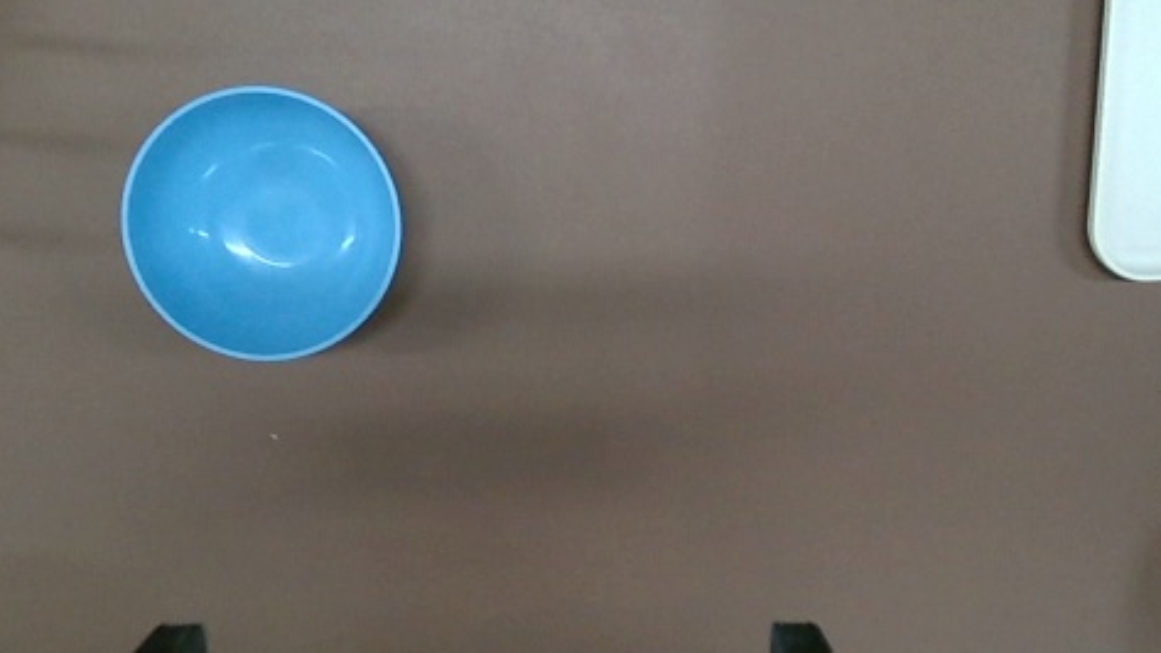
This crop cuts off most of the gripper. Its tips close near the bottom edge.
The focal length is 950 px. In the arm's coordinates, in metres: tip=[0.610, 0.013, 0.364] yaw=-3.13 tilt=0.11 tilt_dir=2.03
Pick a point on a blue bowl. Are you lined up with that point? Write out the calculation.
Blue bowl: at (258, 212)
Where the gripper would land: (500, 270)
Gap right in the picture ≈ -0.127 m
Gap up in the picture ≈ 0.036 m
Picture right, in the arm's axes = (cos(yaw), sin(yaw)) = (cos(-3.13), sin(-3.13)) = (-1.000, -0.012)
Picture up, in the arm's axes = (-sin(yaw), cos(yaw)) = (0.012, -1.000)
Move = gap right × picture right + gap up × picture up = -0.127 × (-1.000, -0.012) + 0.036 × (0.012, -1.000) = (0.127, -0.034) m
Goal = tip + move = (0.610, 0.013) + (0.127, -0.034) = (0.737, -0.021) m
Distance to move = √(0.127² + (-0.034)²) = 0.131 m
Lined up (within 0.02 m)? 0.131 ≥ 0.02, so no
